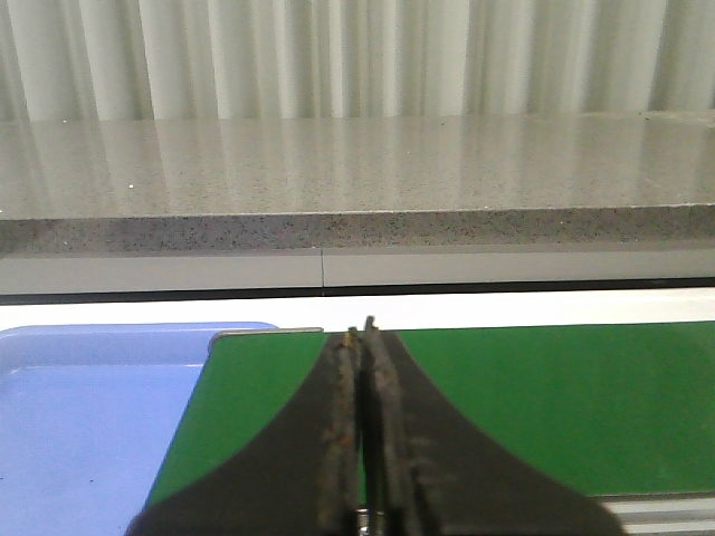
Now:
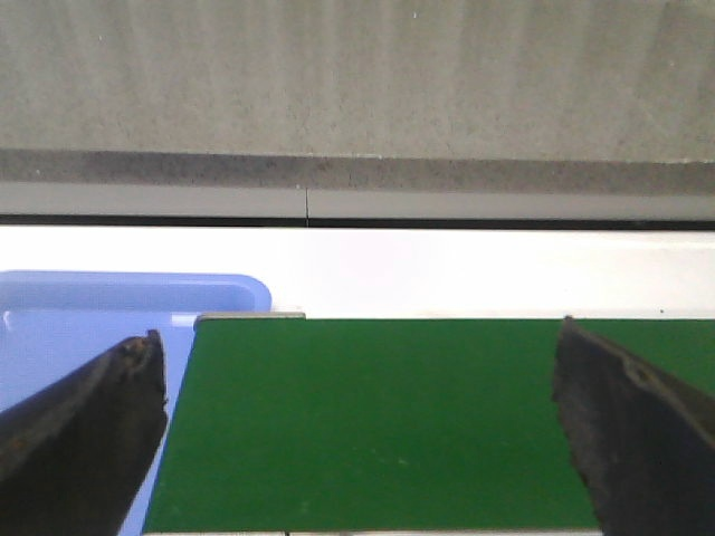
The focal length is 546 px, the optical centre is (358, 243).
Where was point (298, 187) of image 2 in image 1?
[314, 248]
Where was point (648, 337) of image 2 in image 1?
[687, 335]
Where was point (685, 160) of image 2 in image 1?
[688, 204]
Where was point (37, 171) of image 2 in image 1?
[64, 241]
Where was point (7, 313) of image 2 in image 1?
[14, 371]
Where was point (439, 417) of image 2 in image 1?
[471, 405]
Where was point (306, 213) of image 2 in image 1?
[322, 281]
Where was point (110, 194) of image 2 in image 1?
[130, 266]
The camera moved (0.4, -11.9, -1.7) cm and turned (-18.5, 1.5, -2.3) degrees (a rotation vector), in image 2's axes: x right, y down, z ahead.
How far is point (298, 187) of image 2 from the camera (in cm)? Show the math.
Match in image 1: (314, 248)
Lens distortion: small
With the camera's turn undone = (314, 248) rotated by (18.5, -1.5, 2.3) degrees = (300, 63)
Shift in y = 63 − 187 = -124 px
Pixels from centre = 63 − 243 = -180 px
Depth = (focal length × move down − pixels from centre × move ahead) / shift = (546 × (-11.9) − (-180) × (-1.7)) / (-124) = (-6497.4 − 306) / (-124) = -6803.4 / (-124) = 54.9 cm
